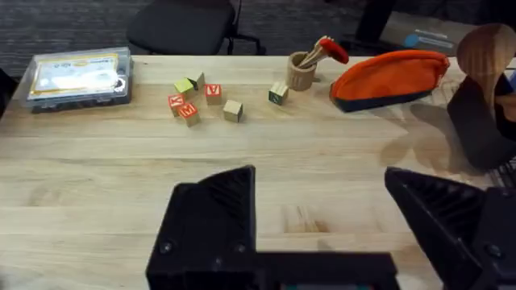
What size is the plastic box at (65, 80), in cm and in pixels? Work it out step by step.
Real size ≈ 23.5 cm
Endpoints: (21, 85), (132, 74)
Size in the image = sqrt((132 - 21)^2 + (85 - 74)^2) = 112 px
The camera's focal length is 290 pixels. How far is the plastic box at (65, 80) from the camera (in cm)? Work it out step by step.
Distance = focal length * real size / size in the image = 290 * 23.5 / 112 = 60.8 cm
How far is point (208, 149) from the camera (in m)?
0.56
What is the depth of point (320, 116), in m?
0.60
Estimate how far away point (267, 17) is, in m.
2.13
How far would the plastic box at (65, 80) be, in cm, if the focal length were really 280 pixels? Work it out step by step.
Distance = focal length * real size / size in the image = 280 * 23.5 / 112 = 58.8 cm
